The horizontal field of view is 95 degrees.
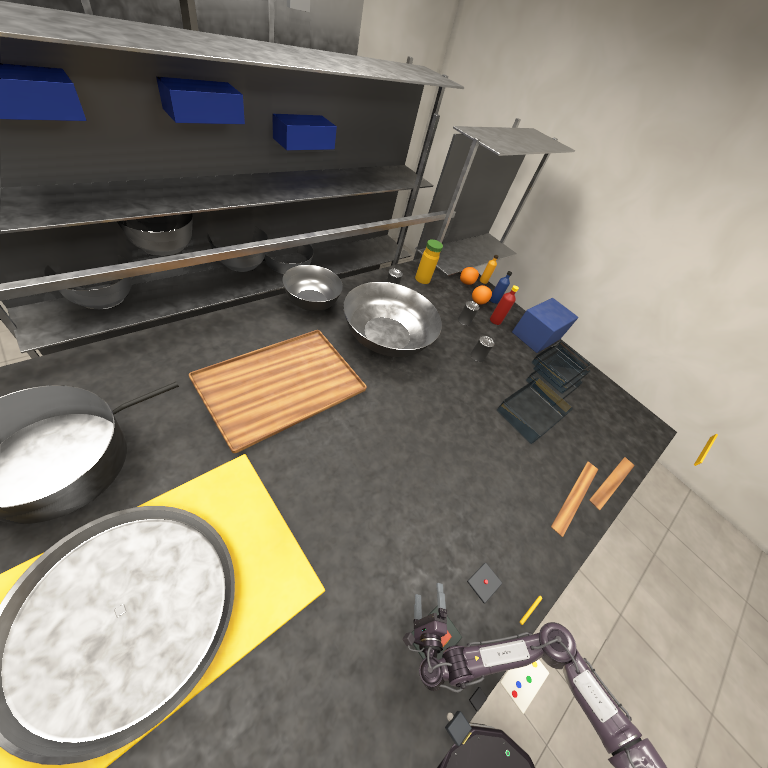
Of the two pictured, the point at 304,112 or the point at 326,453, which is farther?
the point at 304,112

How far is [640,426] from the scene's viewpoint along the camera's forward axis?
2057 millimetres

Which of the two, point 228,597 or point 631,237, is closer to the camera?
point 228,597

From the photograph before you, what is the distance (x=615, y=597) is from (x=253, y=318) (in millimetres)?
2834

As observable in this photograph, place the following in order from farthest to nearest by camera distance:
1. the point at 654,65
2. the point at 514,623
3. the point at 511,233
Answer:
the point at 511,233 > the point at 654,65 > the point at 514,623

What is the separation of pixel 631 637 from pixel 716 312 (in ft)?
7.287

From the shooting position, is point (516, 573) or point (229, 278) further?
point (229, 278)

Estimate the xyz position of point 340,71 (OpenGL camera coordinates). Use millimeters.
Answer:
(-210, 1506, -1686)

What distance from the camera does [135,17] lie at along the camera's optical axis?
5.295 feet

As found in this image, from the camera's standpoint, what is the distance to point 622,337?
9.696 ft

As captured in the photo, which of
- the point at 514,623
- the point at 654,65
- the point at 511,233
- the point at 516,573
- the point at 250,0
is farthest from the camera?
the point at 511,233

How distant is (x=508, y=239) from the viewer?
3402mm

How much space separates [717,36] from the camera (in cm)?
199.7

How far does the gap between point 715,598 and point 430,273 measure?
298.6 centimetres

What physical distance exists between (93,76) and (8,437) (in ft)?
4.830

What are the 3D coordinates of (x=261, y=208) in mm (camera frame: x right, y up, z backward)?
(-795, 1139, -2271)

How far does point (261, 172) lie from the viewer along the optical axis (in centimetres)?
211.3

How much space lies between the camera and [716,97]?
2.083 metres

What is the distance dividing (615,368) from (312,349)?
272.4 cm

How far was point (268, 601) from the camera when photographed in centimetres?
112.2

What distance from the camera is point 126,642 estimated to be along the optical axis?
98.6cm

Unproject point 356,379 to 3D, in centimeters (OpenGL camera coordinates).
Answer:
(-14.0, 2.3, -178.2)

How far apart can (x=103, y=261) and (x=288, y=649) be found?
2.125 m
